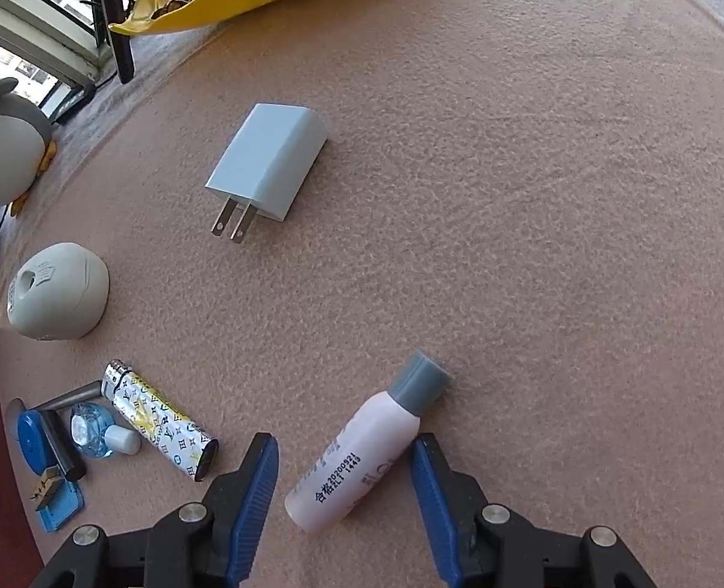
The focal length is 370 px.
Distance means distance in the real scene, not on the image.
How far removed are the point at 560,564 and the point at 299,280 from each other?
127mm

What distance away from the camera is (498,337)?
0.382 feet

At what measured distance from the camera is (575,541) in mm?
62

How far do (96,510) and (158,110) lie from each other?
0.267m

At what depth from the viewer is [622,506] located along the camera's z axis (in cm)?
8.8

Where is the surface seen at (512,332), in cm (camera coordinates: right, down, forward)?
(5.0, 1.2, 11.5)

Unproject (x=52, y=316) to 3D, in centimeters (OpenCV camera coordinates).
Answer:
(-16.8, 0.5, 15.0)

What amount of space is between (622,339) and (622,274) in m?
0.023

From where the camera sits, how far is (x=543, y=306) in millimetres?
114

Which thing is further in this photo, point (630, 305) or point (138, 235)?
point (138, 235)

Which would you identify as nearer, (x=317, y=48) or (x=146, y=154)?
(x=317, y=48)

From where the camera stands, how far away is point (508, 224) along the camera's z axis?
124mm

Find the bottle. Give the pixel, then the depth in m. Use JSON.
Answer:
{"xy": [362, 459], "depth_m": 0.102}

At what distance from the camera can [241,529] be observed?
0.220ft

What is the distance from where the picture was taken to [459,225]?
0.423 feet

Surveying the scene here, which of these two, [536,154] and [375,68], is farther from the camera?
[375,68]

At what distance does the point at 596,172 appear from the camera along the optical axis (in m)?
0.117

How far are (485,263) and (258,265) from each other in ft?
0.293
